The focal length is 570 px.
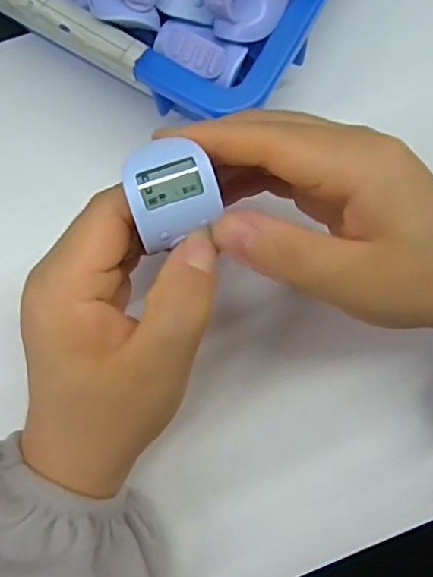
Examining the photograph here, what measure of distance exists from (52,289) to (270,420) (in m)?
0.141

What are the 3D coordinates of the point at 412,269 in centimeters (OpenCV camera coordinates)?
(6.7, -0.7, 19.5)

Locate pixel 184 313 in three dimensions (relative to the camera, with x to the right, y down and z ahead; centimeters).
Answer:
(-1.1, 0.8, 18.8)

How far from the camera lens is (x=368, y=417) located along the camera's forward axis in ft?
0.935

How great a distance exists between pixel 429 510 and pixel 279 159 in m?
0.185

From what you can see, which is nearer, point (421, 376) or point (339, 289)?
point (339, 289)

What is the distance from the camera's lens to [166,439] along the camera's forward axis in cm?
27.9

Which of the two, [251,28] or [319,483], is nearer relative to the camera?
[251,28]

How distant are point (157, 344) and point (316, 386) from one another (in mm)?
126

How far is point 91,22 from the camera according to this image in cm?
24.3

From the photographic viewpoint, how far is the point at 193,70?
0.800 ft

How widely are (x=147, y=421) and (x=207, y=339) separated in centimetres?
9.1

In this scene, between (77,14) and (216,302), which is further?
(216,302)

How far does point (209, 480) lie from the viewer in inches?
11.02

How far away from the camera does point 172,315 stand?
18.8 cm

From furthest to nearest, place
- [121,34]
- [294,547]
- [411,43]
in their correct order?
[411,43]
[294,547]
[121,34]

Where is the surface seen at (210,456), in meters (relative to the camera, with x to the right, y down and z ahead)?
(-0.003, 0.082, 0.283)

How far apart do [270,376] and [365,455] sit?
0.196ft

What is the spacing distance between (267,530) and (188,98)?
8.04 inches

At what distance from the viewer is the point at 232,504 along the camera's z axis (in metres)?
0.279

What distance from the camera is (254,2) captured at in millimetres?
241

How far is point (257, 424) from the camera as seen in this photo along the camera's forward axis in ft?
0.948

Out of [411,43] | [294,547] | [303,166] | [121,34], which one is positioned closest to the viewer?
[303,166]
